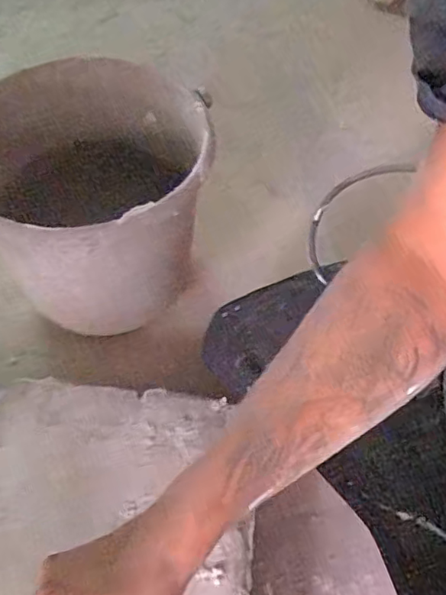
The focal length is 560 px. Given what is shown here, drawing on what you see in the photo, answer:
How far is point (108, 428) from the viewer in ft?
2.06

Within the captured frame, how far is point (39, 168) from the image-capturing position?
74.2 centimetres

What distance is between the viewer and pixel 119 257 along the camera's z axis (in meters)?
0.58

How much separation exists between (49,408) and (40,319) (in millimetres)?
148

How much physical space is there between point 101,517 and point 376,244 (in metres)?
0.41

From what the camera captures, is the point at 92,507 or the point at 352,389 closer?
the point at 352,389

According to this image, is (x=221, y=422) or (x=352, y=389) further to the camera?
(x=221, y=422)

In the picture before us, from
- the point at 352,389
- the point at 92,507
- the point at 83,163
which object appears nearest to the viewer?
the point at 352,389

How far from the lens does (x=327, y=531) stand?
0.62 metres

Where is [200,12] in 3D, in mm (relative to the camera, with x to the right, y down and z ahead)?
(-50, -624, 1225)

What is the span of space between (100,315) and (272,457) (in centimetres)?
38.4

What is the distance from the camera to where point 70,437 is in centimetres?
62.2

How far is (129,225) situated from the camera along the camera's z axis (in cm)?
53.8

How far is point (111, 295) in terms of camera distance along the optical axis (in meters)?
0.64

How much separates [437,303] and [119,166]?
0.56 m

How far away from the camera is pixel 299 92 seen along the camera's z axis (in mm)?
1087

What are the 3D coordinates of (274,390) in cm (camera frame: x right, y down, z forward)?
(3.2, 5.8, 35.3)

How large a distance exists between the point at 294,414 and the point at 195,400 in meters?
0.32

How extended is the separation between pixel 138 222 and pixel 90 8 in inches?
32.22

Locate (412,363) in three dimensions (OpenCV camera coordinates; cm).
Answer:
(11.5, 4.0, 34.9)

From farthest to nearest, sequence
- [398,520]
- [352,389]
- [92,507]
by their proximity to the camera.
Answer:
[92,507] → [398,520] → [352,389]

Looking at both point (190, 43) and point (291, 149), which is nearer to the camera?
point (291, 149)

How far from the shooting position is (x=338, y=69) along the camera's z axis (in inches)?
44.35
